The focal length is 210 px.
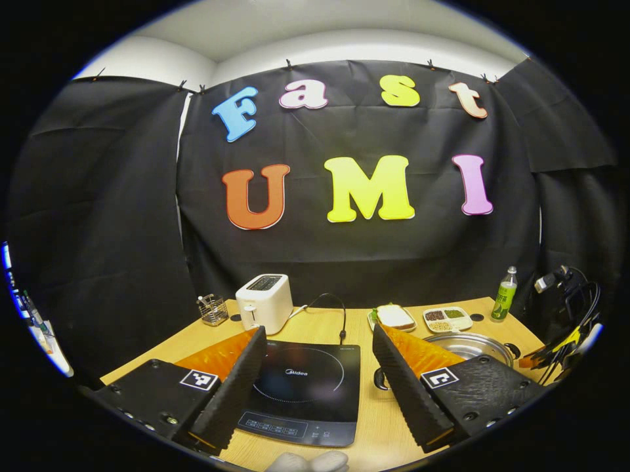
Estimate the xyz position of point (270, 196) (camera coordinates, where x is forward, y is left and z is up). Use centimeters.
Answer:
(83.7, 18.6, 18.6)

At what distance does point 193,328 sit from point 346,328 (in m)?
0.516

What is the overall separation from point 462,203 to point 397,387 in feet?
2.832

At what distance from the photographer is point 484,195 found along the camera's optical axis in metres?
0.652

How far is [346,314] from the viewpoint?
26.79 inches

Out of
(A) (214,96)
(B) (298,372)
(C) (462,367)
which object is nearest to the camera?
(C) (462,367)

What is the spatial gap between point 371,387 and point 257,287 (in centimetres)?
45.5

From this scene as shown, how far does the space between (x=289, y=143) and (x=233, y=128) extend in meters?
0.325

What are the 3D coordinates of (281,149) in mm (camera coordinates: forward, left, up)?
(819, 144, 421)

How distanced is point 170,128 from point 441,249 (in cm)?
142.7

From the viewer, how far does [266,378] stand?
32.1 cm

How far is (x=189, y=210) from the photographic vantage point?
2.940 ft

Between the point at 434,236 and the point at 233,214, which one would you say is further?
the point at 233,214

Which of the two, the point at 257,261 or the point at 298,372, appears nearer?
the point at 298,372

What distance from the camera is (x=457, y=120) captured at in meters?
0.660

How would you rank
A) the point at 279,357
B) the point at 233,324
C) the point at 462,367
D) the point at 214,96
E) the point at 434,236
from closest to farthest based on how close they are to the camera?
the point at 462,367 < the point at 279,357 < the point at 233,324 < the point at 434,236 < the point at 214,96

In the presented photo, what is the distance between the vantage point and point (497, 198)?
0.636 meters

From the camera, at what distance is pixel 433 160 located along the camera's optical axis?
71.3 centimetres

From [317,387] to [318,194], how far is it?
721 mm

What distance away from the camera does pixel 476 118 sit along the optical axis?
0.632m

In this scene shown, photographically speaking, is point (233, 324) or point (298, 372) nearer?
point (298, 372)

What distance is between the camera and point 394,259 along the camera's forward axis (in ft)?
2.507

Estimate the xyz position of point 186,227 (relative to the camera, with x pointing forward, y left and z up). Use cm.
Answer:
(89.9, 63.6, 4.8)
